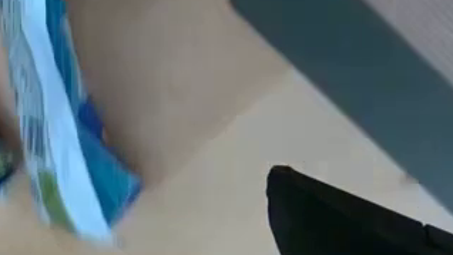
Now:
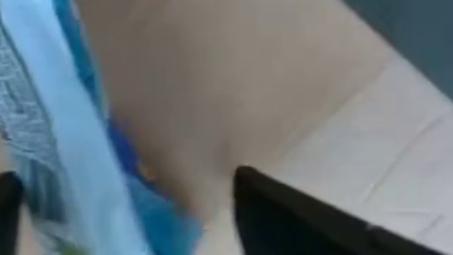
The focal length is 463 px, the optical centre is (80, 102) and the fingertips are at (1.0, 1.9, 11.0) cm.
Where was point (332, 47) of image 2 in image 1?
[245, 58]
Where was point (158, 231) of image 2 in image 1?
[105, 179]
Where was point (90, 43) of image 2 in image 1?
[74, 48]
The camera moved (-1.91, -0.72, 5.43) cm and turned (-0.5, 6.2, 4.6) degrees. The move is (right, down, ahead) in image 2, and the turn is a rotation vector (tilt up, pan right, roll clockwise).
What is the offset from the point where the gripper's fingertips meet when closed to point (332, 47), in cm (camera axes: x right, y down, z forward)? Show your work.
In image 1: (245, 58)
Lens distortion: small
With the camera's turn undone = (245, 58) rotated by (0.5, -6.2, -4.6) degrees = (187, 45)
Disparity in x = 187 - 332 = -145 px
Pixels from centre = 187 - 80 = 107 px
Depth = (focal length * move right - pixels from centre * move ahead) / disparity = (463 * (-1.91) - 107 * 5.43) / (-145) = (-884.33 - 581.01) / (-145) = -1465.34 / (-145) = 10.1 cm
Right of the camera = (x - centre x) * depth / focal length = (332 - 80) * 10.1 / 463 = 5.5 cm
Down from the camera = (y - centre y) * depth / focal length = (47 - 102) * 10.1 / 463 = -1.2 cm
From the fingertips = (right, down, depth) - fingertips = (5.5, -1.2, 10.1) - (1.0, 1.9, 11.0) = (4.5, -3.1, -0.9) cm
Between the fingers? no
